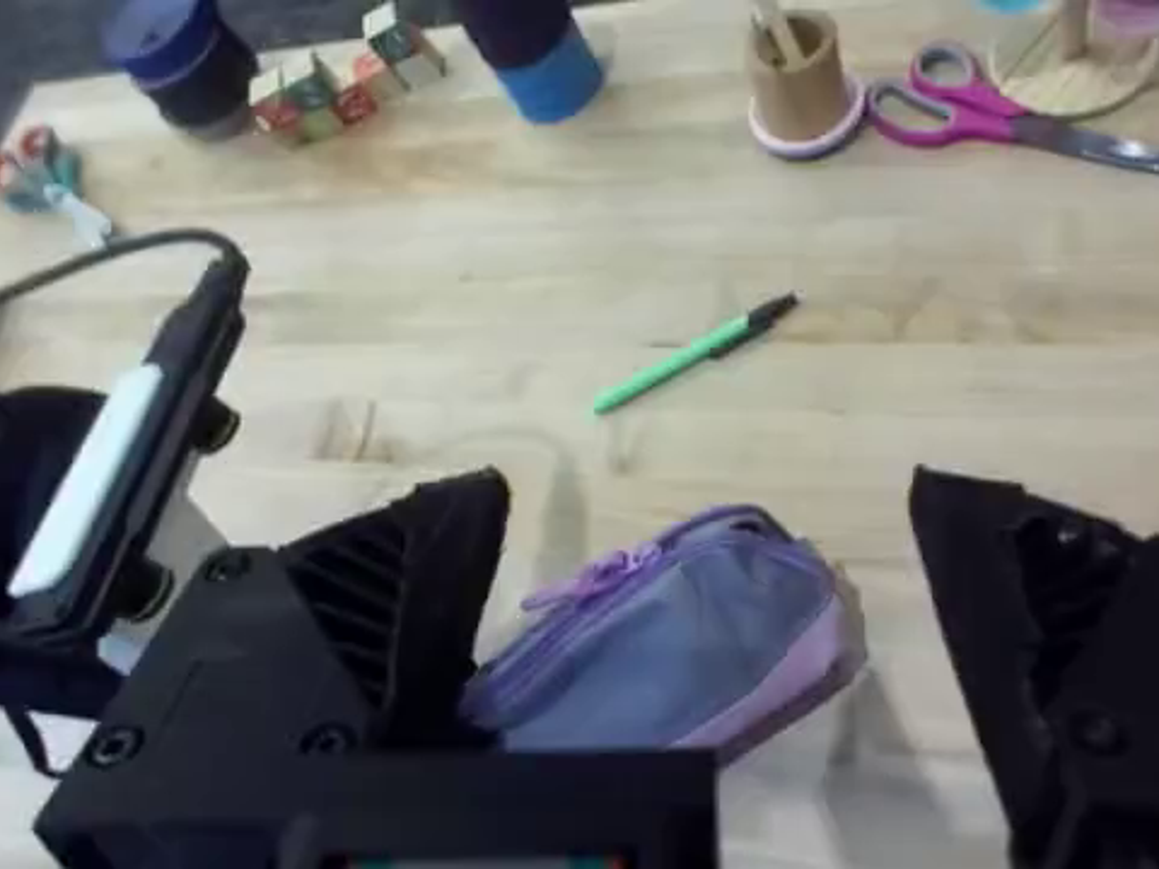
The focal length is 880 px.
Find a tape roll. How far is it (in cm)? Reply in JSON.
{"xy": [510, 47], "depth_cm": 62.6}
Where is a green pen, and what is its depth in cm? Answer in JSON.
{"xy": [752, 324], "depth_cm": 54.9}
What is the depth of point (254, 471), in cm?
63.1
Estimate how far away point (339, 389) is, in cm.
63.9
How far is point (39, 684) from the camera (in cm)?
33.8
